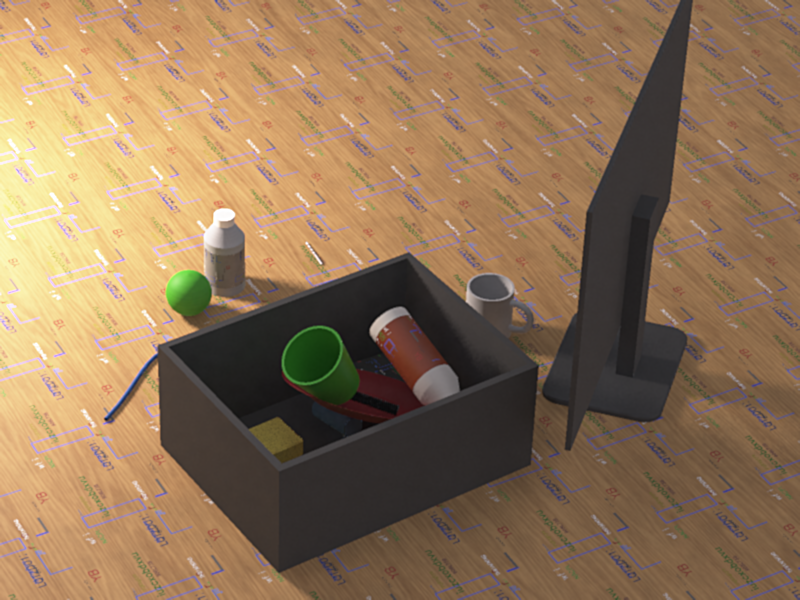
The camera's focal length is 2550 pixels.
How far back from the lens is the ball at pixel column 188, row 292 (feet)? Number only.
11.9

Please tell me the depth of the bottle at pixel column 414, row 356 as seen from the camera. Report lengths in feet. Number only.
11.1

In this picture, how far from the camera is the spot at pixel column 152, row 371 (feet)? Number only.
11.7

Tell me the distance between the bottle at pixel column 414, row 356 and the monitor at pixel column 619, row 262. Report lengths in feet. Number only.
1.0

Give an estimate of the distance between the spot at pixel column 404, row 270 and the spot at pixel column 354, row 380. Report lengths in feet. Number only.
0.9

